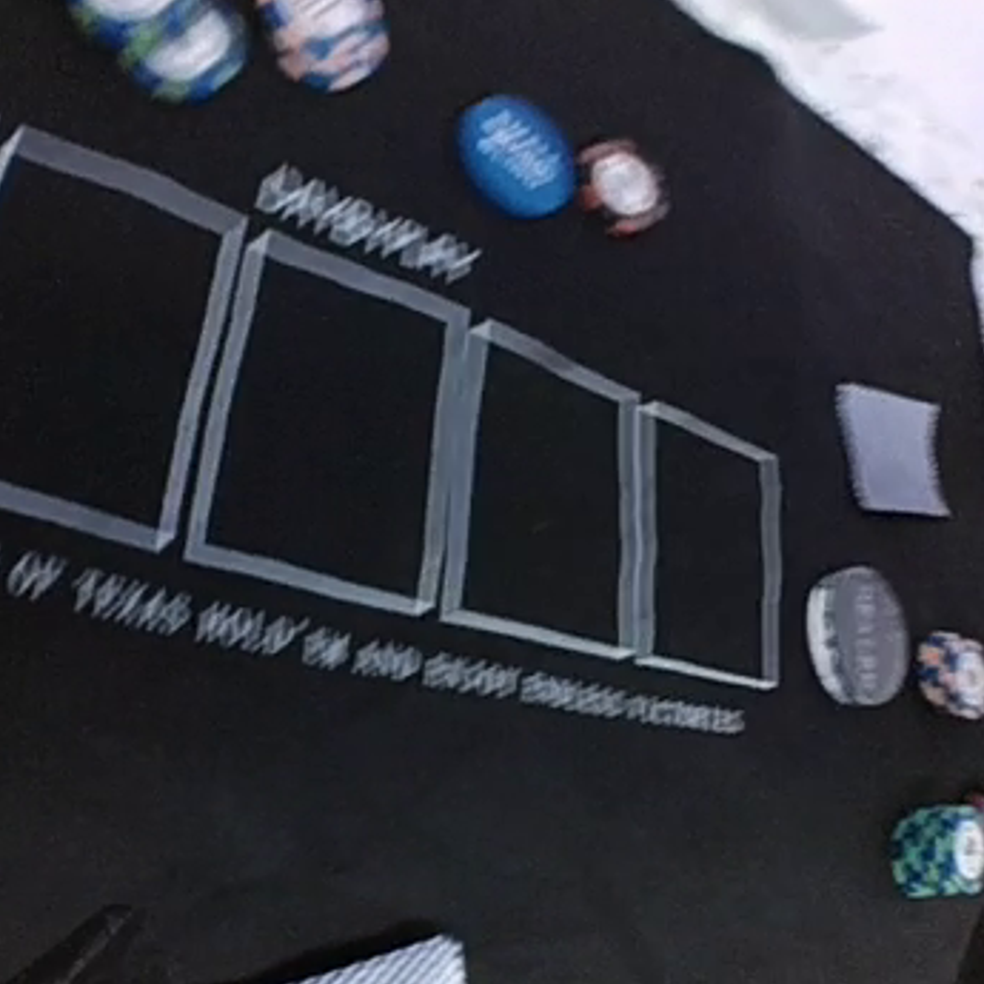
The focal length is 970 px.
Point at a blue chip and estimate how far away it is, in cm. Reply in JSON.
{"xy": [520, 164], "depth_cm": 34.0}
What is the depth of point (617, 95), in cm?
39.6
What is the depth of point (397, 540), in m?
0.269
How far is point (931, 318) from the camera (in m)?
0.543
